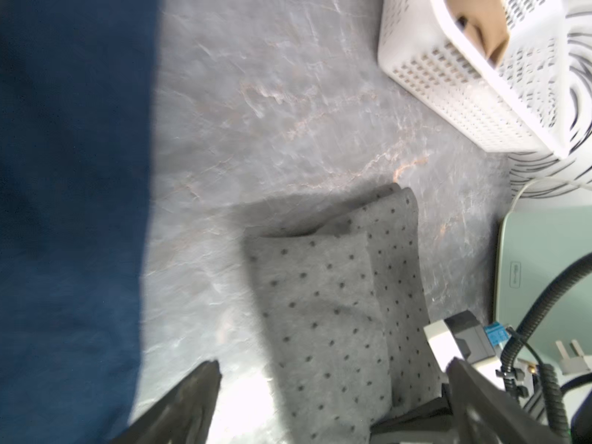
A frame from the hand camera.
Input: how far is the dark blue denim skirt near 55,193 in front of gripper along the direction its pointing
I need it in centimetres.
Output: 6.6 centimetres
Input: What lateral offset separates the dark blue denim skirt near 55,193 from the gripper's fingertips in centimetres?
Output: 15.2 centimetres left
Input: How much do I need to move up or down, in my own frame, to center the gripper on the dark blue denim skirt near 55,193 in centimetres?
Output: 4.1 centimetres up
